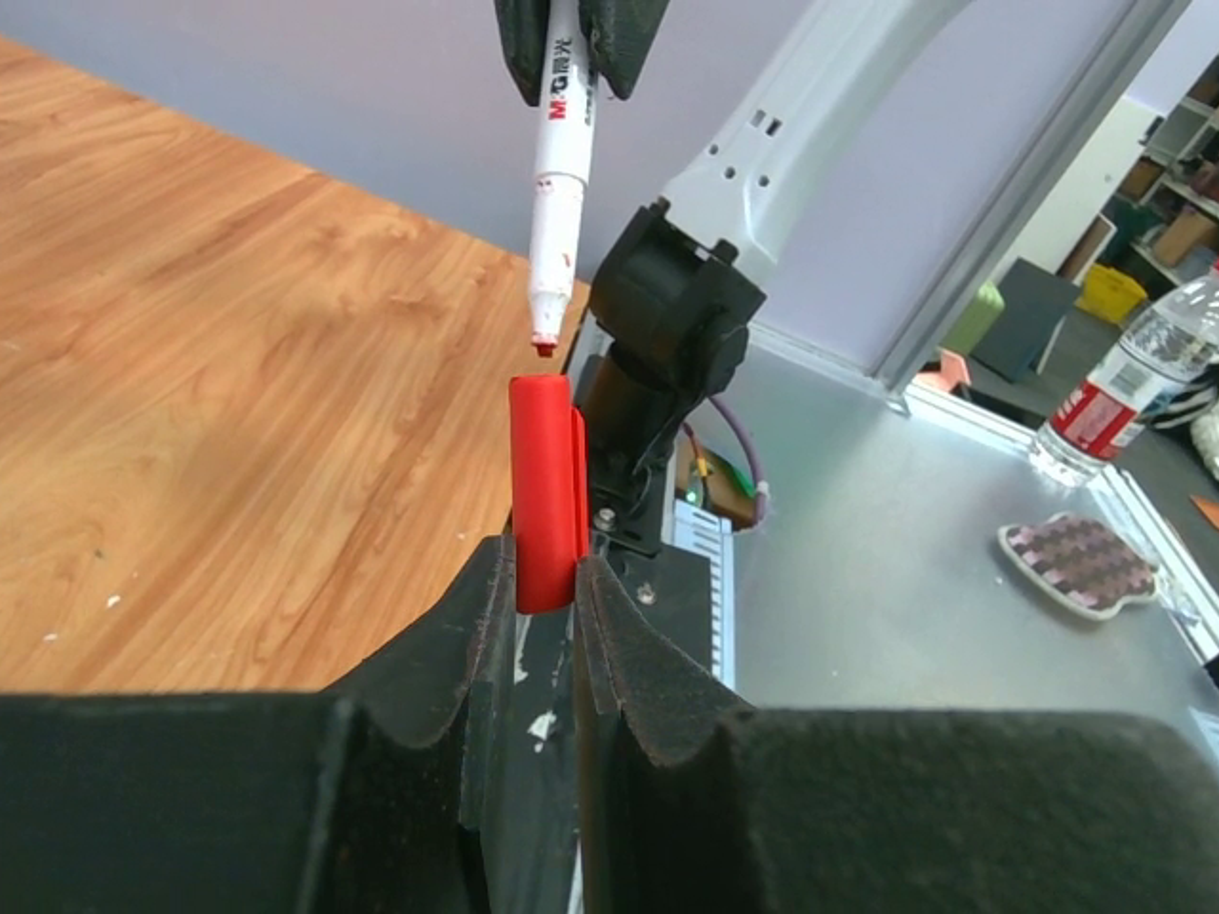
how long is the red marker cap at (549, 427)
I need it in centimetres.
About 4.0 cm.
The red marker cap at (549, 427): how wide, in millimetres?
About 13 mm.
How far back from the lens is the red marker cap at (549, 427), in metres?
About 0.142 m.
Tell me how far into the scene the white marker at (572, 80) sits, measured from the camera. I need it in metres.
About 0.141 m.
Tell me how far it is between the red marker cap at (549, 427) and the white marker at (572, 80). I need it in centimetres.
About 6.0 cm.
